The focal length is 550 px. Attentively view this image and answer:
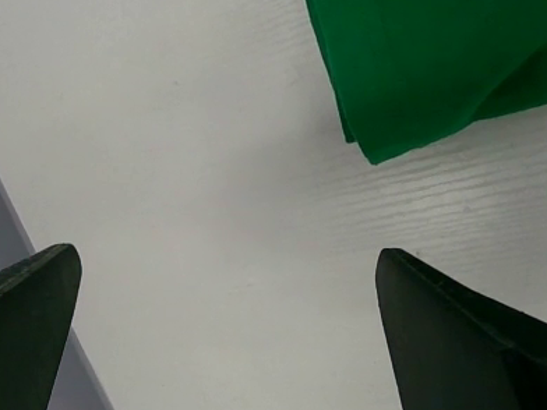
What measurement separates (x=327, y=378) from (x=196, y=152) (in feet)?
0.42

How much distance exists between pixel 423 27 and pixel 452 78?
0.02m

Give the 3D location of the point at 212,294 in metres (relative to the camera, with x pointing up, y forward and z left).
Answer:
(-0.046, 0.280, 0.031)

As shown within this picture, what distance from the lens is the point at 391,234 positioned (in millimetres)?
229

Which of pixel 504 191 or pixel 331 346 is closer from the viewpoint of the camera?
pixel 504 191

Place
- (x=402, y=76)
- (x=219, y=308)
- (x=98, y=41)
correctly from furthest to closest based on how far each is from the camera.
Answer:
(x=219, y=308), (x=98, y=41), (x=402, y=76)

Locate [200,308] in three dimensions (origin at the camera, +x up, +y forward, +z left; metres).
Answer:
(-0.055, 0.288, 0.039)

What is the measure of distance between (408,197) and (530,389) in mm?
148

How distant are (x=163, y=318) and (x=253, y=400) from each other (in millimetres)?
66

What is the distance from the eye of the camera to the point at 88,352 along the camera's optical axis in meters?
0.34

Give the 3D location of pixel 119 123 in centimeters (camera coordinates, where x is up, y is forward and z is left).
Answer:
(4.0, 26.1, 7.5)

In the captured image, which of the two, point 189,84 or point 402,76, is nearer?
point 402,76

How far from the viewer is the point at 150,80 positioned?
24.5 cm

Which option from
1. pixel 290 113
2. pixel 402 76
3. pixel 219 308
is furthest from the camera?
pixel 219 308

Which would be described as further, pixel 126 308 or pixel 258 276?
pixel 126 308

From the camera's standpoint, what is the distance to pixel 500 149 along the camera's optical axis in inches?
7.82

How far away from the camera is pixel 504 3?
0.559ft

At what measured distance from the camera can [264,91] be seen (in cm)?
22.6

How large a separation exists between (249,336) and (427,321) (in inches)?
7.12

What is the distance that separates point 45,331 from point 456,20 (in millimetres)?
154

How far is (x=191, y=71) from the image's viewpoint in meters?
0.23

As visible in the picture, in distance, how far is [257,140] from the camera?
0.24 metres

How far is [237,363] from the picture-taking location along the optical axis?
293mm
